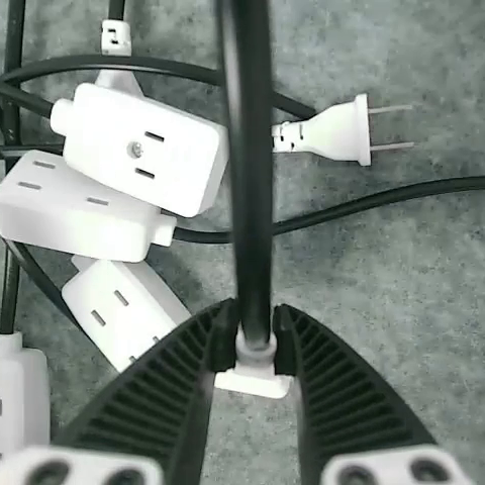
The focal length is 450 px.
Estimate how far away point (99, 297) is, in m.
0.167
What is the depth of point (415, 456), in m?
0.077
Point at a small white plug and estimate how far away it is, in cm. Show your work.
Location: (335, 133)
Opposite edges: (343, 103), (343, 160)
Size in the image = 160 - 103 = 57 px
True size ≈ 1.9 cm
Depth = focal length · true size / size in the image = 450 · 1.9 / 57 = 15.0 cm
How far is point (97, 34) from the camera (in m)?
0.172
